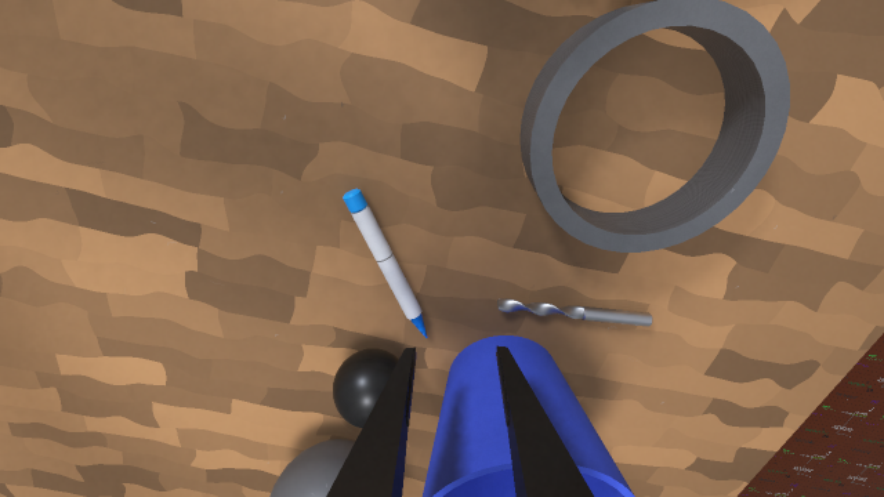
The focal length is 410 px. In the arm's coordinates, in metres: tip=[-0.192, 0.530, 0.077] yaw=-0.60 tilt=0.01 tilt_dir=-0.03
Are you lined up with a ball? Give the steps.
Ball: at (362, 383)
Spot straight below the gripper: (453, 272)
Error right in the picture ≈ -0.044 m
Error up in the picture ≈ -0.041 m
Picture right, in the arm's axes = (cos(yaw), sin(yaw)) = (cos(-0.60), sin(-0.60)) = (0.825, -0.565)
Picture up, in the arm's axes = (-sin(yaw), cos(yaw)) = (0.565, 0.825)
Move = error right × picture right + error up × picture up = -0.044 × (0.825, -0.565) + (-0.041) × (0.565, 0.825) = (-0.059, -0.009) m
New position = tip + move = (-0.192, 0.530) + (-0.059, -0.009) = (-0.251, 0.521) m
Length of the move = √((-0.059)² + (-0.009)²) = 0.060 m
Lined up (within 0.02 m)? 0.060 ≥ 0.02, so no
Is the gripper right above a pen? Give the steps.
Pen: at (384, 257)
Spot straight below the gripper: (453, 272)
Error right in the picture ≈ -0.031 m
Error up in the picture ≈ 0.014 m
Picture right, in the arm's axes = (cos(yaw), sin(yaw)) = (cos(-0.60), sin(-0.60)) = (0.825, -0.565)
Picture up, in the arm's axes = (-sin(yaw), cos(yaw)) = (0.565, 0.825)
Move = error right × picture right + error up × picture up = -0.031 × (0.825, -0.565) + 0.014 × (0.565, 0.825) = (-0.018, 0.029) m
New position = tip + move = (-0.192, 0.530) + (-0.018, 0.029) = (-0.210, 0.559) m
Length of the move = √((-0.018)² + 0.029²) = 0.034 m
Lined up (within 0.02 m)? 0.034 ≥ 0.02, so no
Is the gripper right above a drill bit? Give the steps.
Drill bit: at (579, 312)
Spot straight below the gripper: (453, 272)
Error right in the picture ≈ 0.064 m
Error up in the picture ≈ -0.023 m
Picture right, in the arm's axes = (cos(yaw), sin(yaw)) = (cos(-0.60), sin(-0.60)) = (0.825, -0.565)
Picture up, in the arm's axes = (-sin(yaw), cos(yaw)) = (0.565, 0.825)
Move = error right × picture right + error up × picture up = 0.064 × (0.825, -0.565) + (-0.023) × (0.565, 0.825) = (0.040, -0.055) m
New position = tip + move = (-0.192, 0.530) + (0.040, -0.055) = (-0.152, 0.475) m
Length of the move = √(0.040² + (-0.055)²) = 0.068 m
Lined up (within 0.02 m)? 0.068 ≥ 0.02, so no
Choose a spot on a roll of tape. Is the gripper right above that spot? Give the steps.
Roll of tape: at (732, 149)
Spot straight below the gripper: (453, 272)
Error right in the picture ≈ 0.114 m
Error up in the picture ≈ 0.061 m
Picture right, in the arm's axes = (cos(yaw), sin(yaw)) = (cos(-0.60), sin(-0.60)) = (0.825, -0.565)
Picture up, in the arm's axes = (-sin(yaw), cos(yaw)) = (0.565, 0.825)
Move = error right × picture right + error up × picture up = 0.114 × (0.825, -0.565) + 0.061 × (0.565, 0.825) = (0.129, -0.014) m
New position = tip + move = (-0.192, 0.530) + (0.129, -0.014) = (-0.063, 0.516) m
Length of the move = √(0.129² + (-0.014)²) = 0.130 m
Lined up (within 0.02 m)? 0.130 ≥ 0.02, so no
